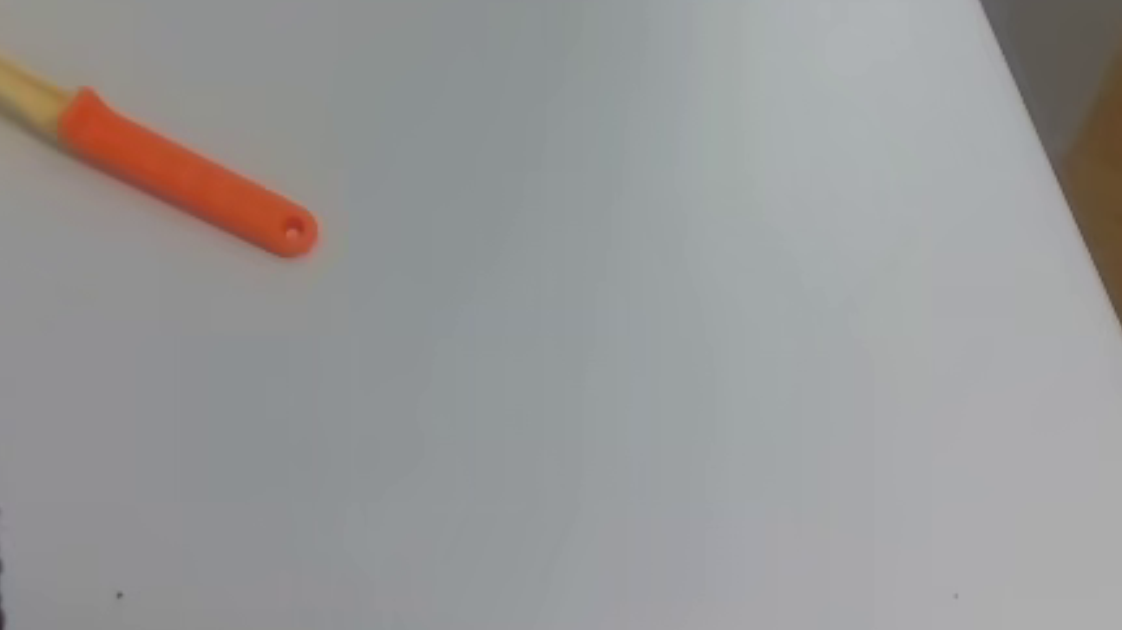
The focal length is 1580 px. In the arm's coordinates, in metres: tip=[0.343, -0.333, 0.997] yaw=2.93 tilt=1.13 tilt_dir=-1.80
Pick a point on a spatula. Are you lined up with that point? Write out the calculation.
Spatula: pixel (55, 126)
Where the gripper would land if lowered vertically: below the image
Offset right in the image ≈ -0.138 m
Offset up in the image ≈ 0.244 m
Image right, in the arm's axes = (cos(yaw), sin(yaw)) = (cos(2.93), sin(2.93)) = (-0.978, 0.210)
Image up, in the arm's axes = (-sin(yaw), cos(yaw)) = (-0.210, -0.978)
Move = offset right × image right + offset up × image up = -0.138 × (-0.978, 0.210) + 0.244 × (-0.210, -0.978) = (0.084, -0.268) m
Target = tip + move = (0.343, -0.333) + (0.084, -0.268) = (0.427, -0.601) m
Distance to move = √(0.084² + (-0.268)²) = 0.281 m
Lined up (within 0.02 m)? 0.281 ≥ 0.02, so no
